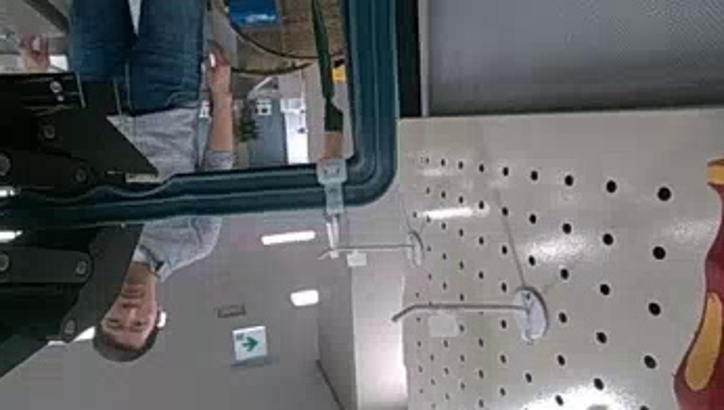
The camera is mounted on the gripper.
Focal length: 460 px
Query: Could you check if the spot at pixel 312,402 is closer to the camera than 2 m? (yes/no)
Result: no
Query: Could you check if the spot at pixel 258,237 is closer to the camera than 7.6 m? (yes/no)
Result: yes
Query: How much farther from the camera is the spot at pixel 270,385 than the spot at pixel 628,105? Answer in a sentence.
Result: My estimate is 2.40 m.
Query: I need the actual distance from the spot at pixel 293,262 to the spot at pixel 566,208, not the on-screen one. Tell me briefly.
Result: 2.91 m or so.
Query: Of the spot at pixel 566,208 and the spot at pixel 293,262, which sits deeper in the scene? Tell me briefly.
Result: Probably the spot at pixel 293,262.
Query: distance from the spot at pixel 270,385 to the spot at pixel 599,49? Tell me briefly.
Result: About 2.74 m, straight-line.
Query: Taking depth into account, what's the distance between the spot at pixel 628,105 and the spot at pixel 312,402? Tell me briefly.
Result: ~2.59 m
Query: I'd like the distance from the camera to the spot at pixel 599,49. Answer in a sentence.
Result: The depth is 0.28 m.
